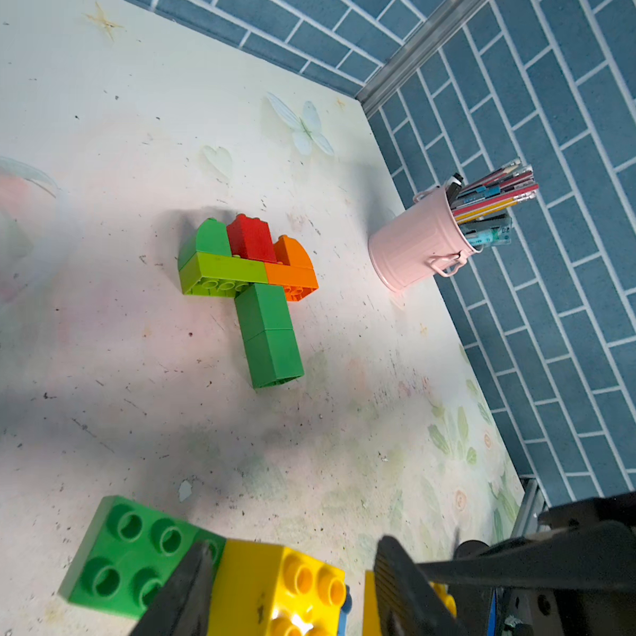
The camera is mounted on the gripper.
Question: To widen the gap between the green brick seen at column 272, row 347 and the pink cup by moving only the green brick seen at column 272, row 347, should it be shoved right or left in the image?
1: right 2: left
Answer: 2

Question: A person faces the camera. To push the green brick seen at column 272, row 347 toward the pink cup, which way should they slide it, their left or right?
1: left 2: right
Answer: 1

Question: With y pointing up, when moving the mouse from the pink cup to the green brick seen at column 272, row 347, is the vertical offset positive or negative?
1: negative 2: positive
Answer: 1

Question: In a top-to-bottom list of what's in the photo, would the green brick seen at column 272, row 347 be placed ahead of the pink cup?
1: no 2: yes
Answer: 1

